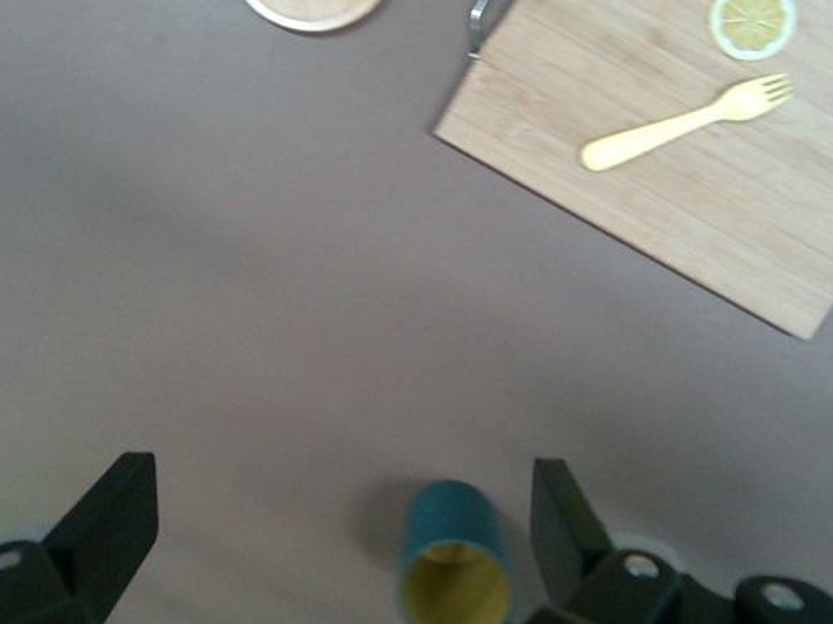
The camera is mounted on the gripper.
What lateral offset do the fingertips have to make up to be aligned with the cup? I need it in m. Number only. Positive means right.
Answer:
+0.066
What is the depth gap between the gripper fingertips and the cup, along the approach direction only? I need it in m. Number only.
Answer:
0.333
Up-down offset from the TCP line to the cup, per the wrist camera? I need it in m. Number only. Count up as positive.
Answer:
-0.223
